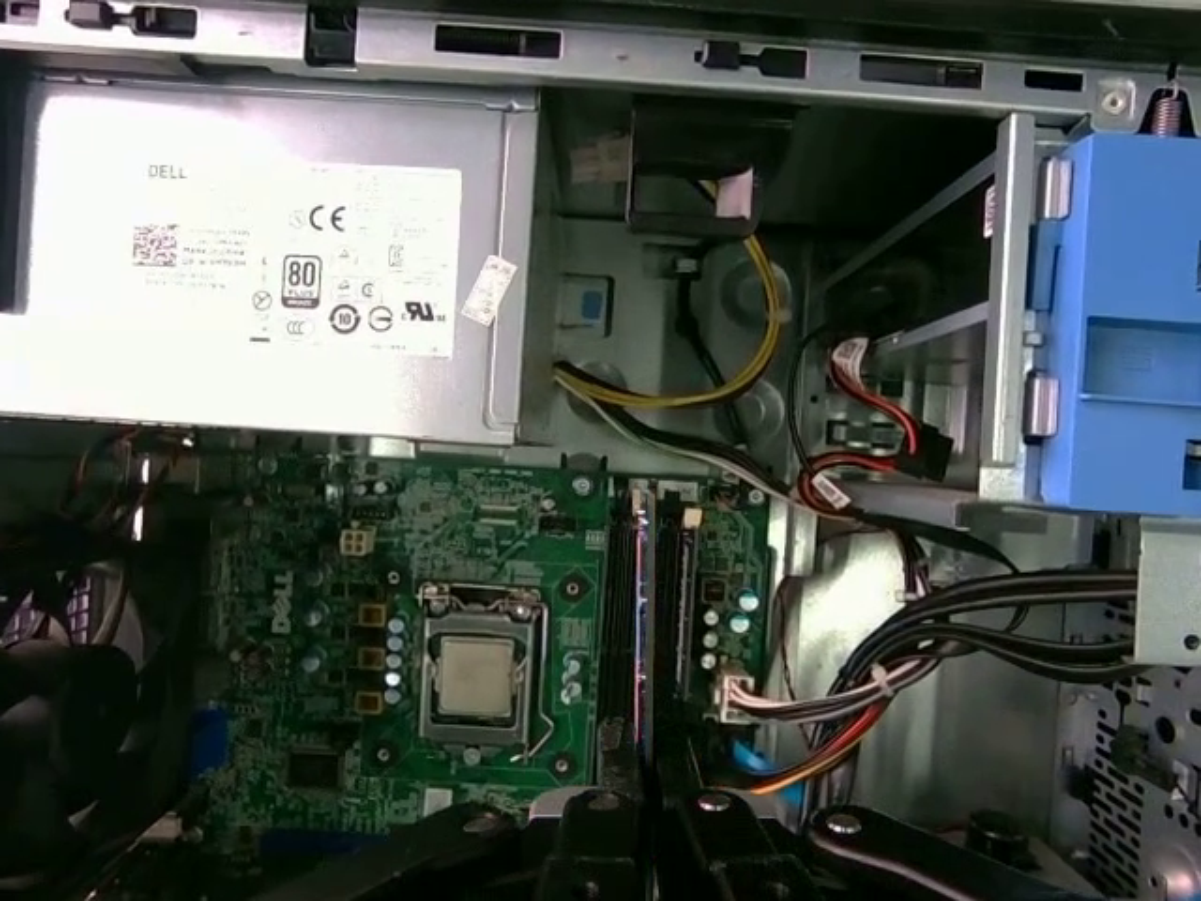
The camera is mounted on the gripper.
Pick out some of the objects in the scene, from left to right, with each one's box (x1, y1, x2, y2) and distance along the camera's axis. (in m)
- computer processor: [0, 79, 537, 445], 0.169 m
- black cooling fan: [0, 640, 139, 878], 0.202 m
- green motherboard: [197, 452, 769, 860], 0.303 m
- computer processor: [420, 584, 546, 747], 0.305 m
- yellow cable: [555, 235, 783, 409], 0.269 m
- black cable bundle: [831, 571, 1141, 695], 0.254 m

